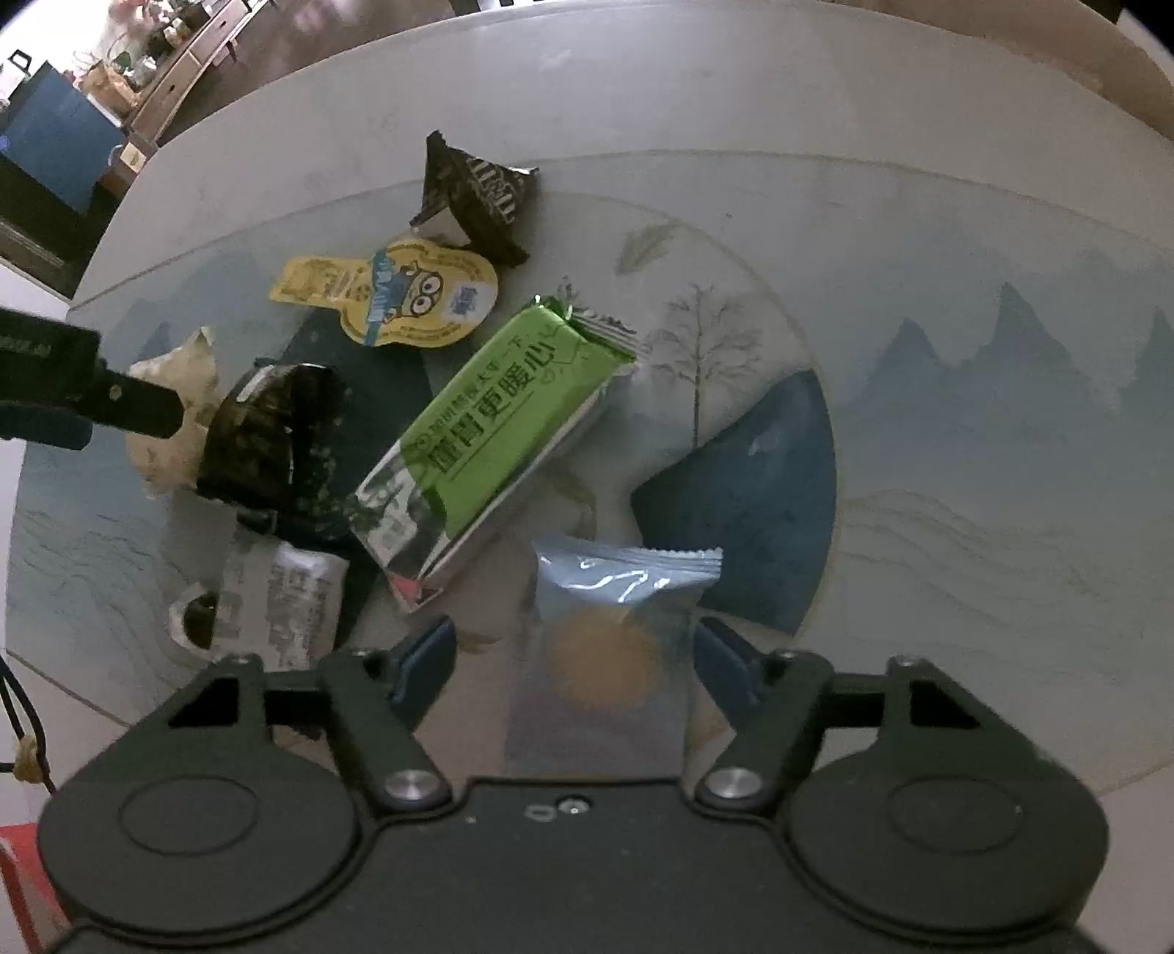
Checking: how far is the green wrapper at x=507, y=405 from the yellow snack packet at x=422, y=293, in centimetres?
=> 7.2
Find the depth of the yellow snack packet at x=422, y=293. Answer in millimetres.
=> 207
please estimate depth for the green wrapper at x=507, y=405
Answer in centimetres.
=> 17.9
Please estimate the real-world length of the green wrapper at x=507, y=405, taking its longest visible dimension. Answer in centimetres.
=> 11.4
